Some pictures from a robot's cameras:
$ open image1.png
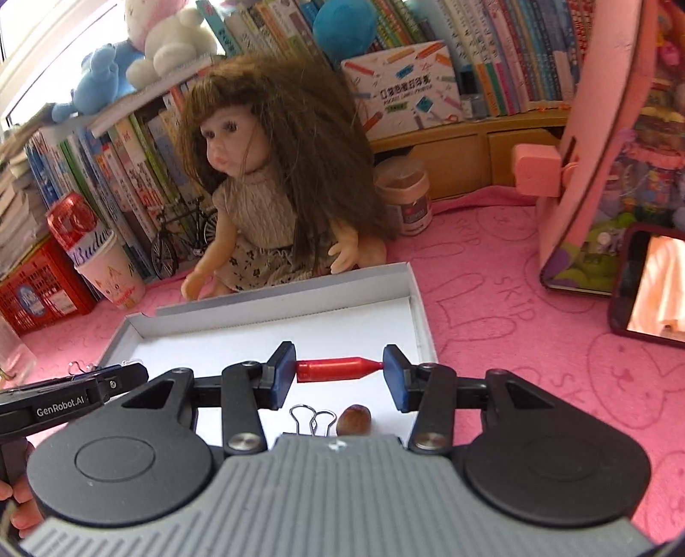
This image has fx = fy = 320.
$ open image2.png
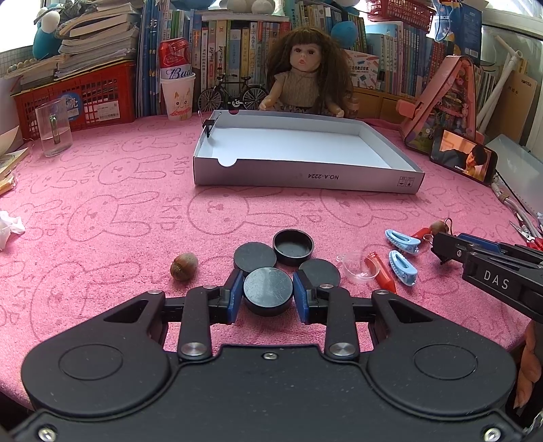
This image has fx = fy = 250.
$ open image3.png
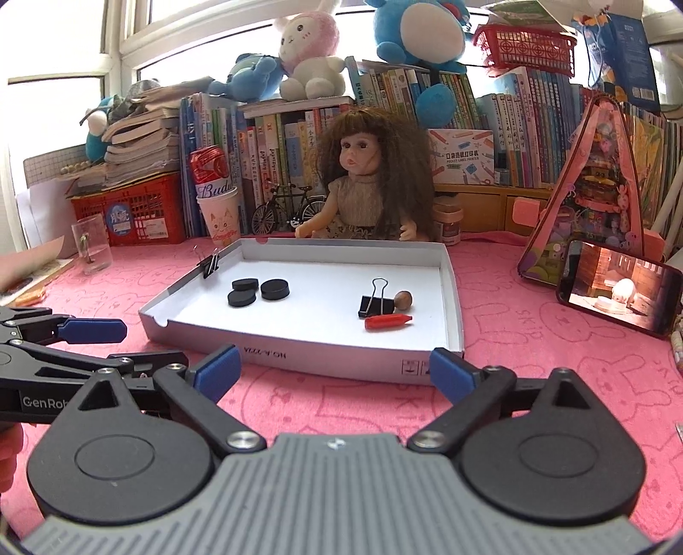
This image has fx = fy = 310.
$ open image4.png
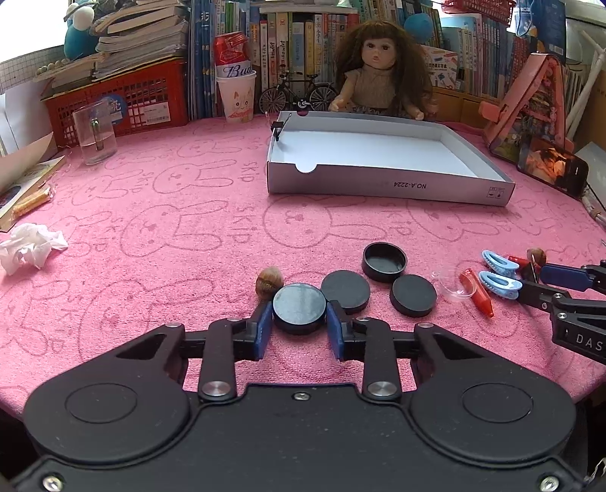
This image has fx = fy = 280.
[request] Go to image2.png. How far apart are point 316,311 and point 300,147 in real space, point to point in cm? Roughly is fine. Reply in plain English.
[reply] Best guess: 34 cm.
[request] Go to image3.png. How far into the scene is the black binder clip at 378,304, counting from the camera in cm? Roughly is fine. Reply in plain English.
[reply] Around 33 cm.
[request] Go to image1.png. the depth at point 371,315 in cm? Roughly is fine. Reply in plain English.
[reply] Maybe 25 cm.
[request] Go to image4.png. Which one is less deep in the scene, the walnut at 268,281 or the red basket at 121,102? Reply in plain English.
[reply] Should be the walnut.
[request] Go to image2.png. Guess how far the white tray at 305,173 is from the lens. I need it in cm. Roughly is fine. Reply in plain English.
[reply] It's roughly 29 cm from the lens.
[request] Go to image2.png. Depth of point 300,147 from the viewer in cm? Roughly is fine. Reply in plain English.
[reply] Around 41 cm.
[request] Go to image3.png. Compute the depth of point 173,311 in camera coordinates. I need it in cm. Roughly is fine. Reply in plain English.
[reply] I'd estimate 33 cm.
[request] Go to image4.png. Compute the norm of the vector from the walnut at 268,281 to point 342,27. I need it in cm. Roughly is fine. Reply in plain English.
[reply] 59 cm
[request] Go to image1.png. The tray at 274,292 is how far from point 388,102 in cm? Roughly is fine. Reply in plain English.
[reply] roughly 23 cm
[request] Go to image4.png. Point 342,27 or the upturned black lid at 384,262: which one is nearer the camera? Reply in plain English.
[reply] The nearer one is the upturned black lid at 384,262.
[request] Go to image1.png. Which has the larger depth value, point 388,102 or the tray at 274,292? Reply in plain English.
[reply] My answer is point 388,102.
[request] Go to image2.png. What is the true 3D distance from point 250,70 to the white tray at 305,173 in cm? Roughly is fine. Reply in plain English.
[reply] About 42 cm, straight-line.
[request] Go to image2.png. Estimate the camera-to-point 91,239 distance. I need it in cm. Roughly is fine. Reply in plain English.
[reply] 20 cm.
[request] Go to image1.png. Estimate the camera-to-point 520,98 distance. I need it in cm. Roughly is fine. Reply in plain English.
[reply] Point 520,98 sits about 31 cm away.
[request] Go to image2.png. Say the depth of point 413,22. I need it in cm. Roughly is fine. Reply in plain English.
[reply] Estimated at 50 cm.
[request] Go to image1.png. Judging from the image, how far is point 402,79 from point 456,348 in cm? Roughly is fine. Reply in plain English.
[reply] approx 28 cm
